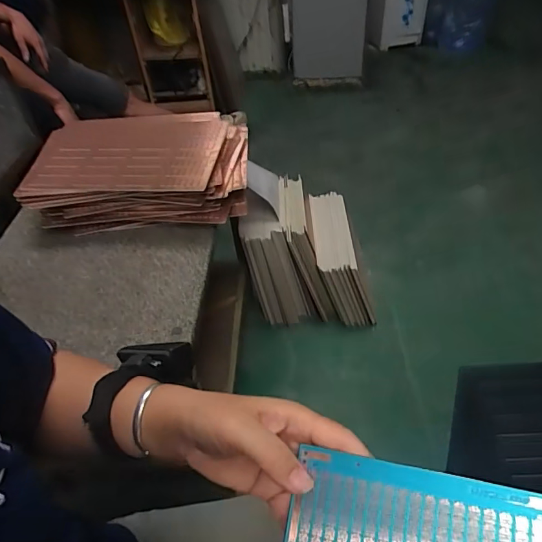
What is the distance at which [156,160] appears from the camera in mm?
818

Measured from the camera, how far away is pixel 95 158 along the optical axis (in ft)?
2.748

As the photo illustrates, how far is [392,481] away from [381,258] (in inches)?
51.64

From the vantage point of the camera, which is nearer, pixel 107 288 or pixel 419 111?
pixel 107 288

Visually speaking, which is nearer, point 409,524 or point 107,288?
point 409,524

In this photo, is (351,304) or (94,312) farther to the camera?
(351,304)

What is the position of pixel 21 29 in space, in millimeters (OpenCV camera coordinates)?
(-686, -663, 1269)

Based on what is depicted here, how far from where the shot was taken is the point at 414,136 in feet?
6.288

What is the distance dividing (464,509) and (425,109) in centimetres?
215.3

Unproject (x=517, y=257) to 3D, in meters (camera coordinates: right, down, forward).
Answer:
(0.804, -0.043, 1.439)

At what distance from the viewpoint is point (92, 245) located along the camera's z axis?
816 millimetres

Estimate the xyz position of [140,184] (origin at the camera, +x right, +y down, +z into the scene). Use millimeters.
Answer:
(-222, -146, 766)

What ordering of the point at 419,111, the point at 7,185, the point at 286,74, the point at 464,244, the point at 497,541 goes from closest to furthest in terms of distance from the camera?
the point at 497,541
the point at 7,185
the point at 464,244
the point at 419,111
the point at 286,74

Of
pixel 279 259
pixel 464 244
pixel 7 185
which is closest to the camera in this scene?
pixel 7 185

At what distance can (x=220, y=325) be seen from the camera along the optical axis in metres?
1.112

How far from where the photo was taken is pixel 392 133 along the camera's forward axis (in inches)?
77.85

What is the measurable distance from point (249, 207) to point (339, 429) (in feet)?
2.965

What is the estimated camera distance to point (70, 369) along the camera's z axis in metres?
0.387

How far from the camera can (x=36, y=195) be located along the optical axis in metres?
0.779

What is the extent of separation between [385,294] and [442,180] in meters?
0.543

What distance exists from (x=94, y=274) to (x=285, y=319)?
62.6 cm

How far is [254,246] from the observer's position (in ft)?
3.625

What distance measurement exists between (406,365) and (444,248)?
569 mm
